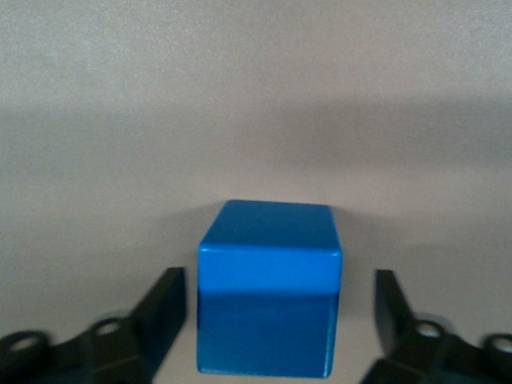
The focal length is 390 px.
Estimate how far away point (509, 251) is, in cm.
18.3
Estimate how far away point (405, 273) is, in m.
0.18
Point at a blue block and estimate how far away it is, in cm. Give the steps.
Pixel: (269, 298)
Opposite edges: (197, 286), (338, 292)
Size in pixels = sqrt((338 - 197)**2 + (292 - 286)**2) = 141 px
Real size ~ 4.7 cm
Depth = focal length * real size / size in pixels = 390 * 4.7 / 141 = 13.0 cm
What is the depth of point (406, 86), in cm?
16.9
